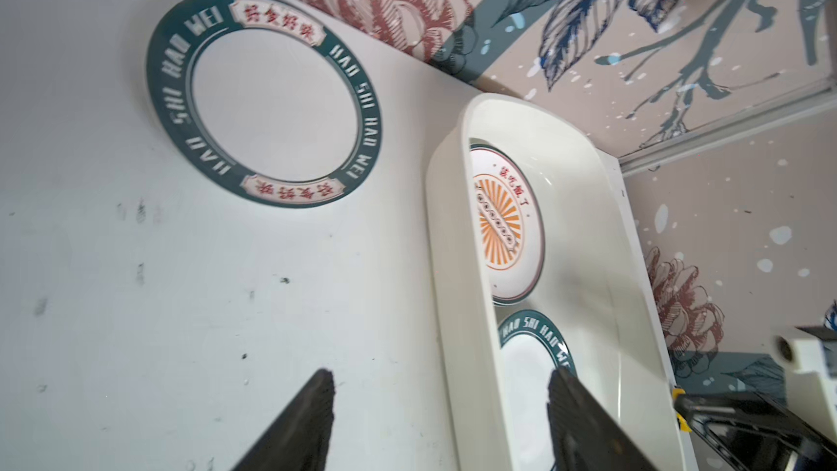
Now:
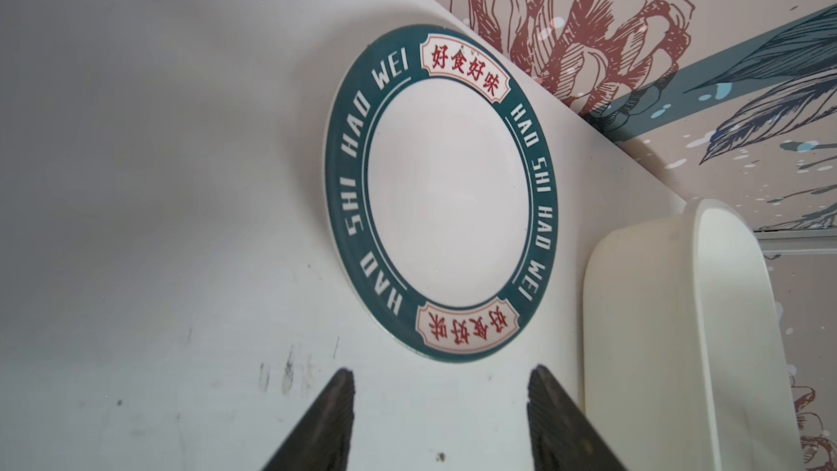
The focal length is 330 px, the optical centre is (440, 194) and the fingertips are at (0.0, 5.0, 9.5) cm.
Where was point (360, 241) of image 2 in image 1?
[187, 129]
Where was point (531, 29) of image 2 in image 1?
out of view
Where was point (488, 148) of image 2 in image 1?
[311, 78]
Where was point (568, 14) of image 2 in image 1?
out of view
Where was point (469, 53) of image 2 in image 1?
[280, 10]
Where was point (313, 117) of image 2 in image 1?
[137, 51]
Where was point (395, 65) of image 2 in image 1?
[209, 19]
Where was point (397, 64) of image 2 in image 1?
[210, 18]
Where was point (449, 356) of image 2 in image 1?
[271, 202]
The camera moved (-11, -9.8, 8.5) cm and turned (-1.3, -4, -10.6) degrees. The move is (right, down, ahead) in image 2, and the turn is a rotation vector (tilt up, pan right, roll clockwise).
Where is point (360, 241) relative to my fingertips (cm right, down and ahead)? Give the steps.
In image 1: (187, 129)
Lens distortion: small
With the camera's turn undone = (187, 129) rotated by (1.3, 4, 10.6) degrees = (236, 83)
Disparity in y = 83 - 241 = -158 px
Pixels from centre = 83 - 194 = -111 px
Depth = (focal length * move down - pixels from centre * move ahead) / disparity = (330 * (-9.8) - (-111) * 8.5) / (-158) = (-3234 - (-943.5)) / (-158) = -2290.5 / (-158) = 14.5 cm
Right of the camera: about -3.5 cm
Down from the camera: about 1.9 cm
From the fingertips = (right, down, depth) - fingertips = (-3.5, 1.9, 14.5) - (0.0, 5.0, 9.5) = (-3.5, -3.1, 5.0) cm
Between the fingers? no
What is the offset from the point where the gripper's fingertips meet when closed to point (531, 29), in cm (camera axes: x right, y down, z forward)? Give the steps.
In image 1: out of view, so can't triangulate
Estimated depth: about 26.5 cm
Right of the camera: about 7.4 cm
Down from the camera: about -12.5 cm
From the fingertips = (right, down, depth) - fingertips = (7.4, -12.5, 26.5) - (0.0, 5.0, 9.5) = (7.4, -17.5, 17.0) cm
Between the fingers? no
